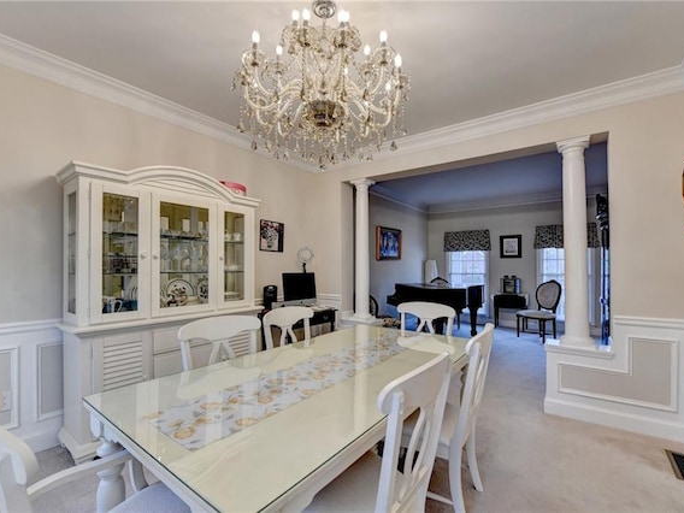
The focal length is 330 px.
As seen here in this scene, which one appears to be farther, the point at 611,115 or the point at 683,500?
the point at 611,115

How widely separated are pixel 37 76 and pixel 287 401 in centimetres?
274

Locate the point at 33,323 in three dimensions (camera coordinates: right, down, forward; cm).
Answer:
(-204, 44, 229)

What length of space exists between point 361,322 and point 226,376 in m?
2.51

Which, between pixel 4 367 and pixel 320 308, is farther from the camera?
pixel 320 308

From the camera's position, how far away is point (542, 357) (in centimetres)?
440

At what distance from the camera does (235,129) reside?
3.36 meters

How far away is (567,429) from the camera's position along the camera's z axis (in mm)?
2481

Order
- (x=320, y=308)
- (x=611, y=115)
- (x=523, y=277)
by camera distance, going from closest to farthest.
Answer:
(x=611, y=115) < (x=320, y=308) < (x=523, y=277)

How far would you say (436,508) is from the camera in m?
1.68

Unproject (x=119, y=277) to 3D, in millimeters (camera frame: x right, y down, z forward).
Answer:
(-1530, 146, 2370)

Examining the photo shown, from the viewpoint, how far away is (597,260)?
216 inches

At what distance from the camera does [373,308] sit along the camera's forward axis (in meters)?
5.25

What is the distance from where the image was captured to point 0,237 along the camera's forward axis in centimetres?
219

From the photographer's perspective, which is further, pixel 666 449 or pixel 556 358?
pixel 556 358

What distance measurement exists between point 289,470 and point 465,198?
259 inches

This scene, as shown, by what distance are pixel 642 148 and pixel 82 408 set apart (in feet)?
14.0

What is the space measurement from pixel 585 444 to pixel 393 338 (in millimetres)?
1522

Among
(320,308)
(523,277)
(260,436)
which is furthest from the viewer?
(523,277)

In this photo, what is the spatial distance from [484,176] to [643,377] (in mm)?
3379

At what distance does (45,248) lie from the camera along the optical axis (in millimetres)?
2357

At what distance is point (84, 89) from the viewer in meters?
2.50

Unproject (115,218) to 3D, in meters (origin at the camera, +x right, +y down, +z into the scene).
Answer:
(-1.54, -0.26, 2.34)
